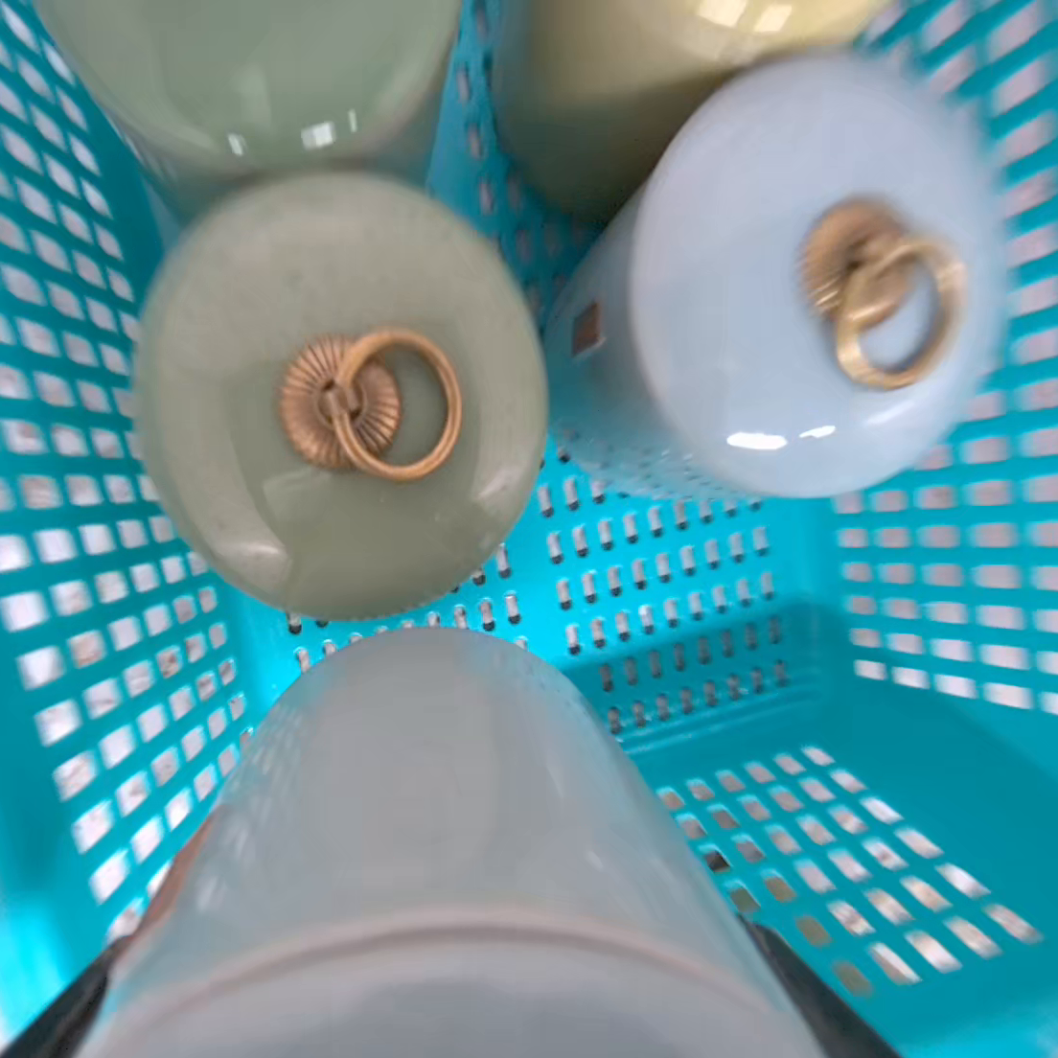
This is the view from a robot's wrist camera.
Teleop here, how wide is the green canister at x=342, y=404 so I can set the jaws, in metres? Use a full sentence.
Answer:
The estimated width of the green canister at x=342, y=404 is 0.075 metres.
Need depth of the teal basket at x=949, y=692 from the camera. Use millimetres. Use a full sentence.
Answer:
Measured from the camera, the teal basket at x=949, y=692 is 189 millimetres away.
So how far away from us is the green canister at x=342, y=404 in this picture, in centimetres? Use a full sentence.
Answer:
The range from the camera to the green canister at x=342, y=404 is 11.0 centimetres.
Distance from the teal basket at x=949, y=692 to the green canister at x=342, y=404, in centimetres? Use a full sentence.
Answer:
The straight-line distance between the green canister at x=342, y=404 and the teal basket at x=949, y=692 is 19.2 centimetres.
